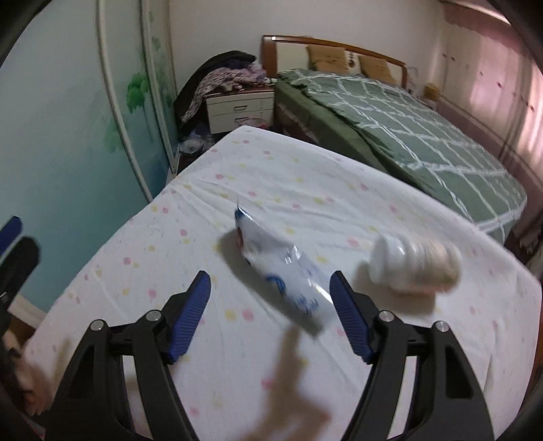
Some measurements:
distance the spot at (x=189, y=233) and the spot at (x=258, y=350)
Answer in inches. 5.1 inches
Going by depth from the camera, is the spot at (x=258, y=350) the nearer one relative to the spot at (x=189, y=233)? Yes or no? yes
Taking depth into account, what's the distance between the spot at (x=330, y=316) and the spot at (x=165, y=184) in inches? 58.4 inches
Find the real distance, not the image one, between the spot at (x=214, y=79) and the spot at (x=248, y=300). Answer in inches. 72.0 inches
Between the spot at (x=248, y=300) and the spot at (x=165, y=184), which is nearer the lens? the spot at (x=248, y=300)
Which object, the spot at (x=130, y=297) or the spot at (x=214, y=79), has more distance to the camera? the spot at (x=214, y=79)
